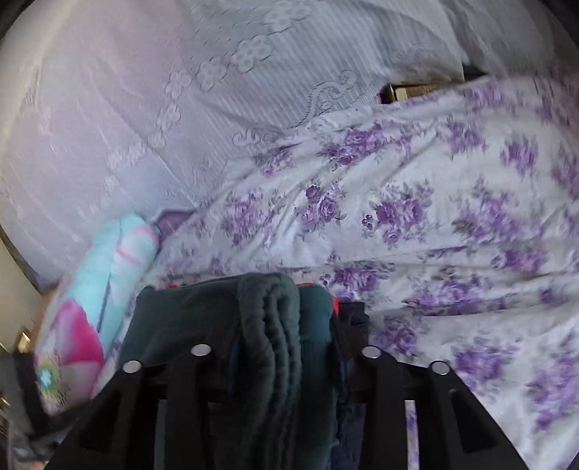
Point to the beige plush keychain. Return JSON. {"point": null}
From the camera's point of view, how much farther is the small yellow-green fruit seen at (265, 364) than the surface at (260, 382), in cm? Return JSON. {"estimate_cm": null}
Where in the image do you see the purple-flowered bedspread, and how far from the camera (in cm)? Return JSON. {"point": [440, 216], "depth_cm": 16.6}
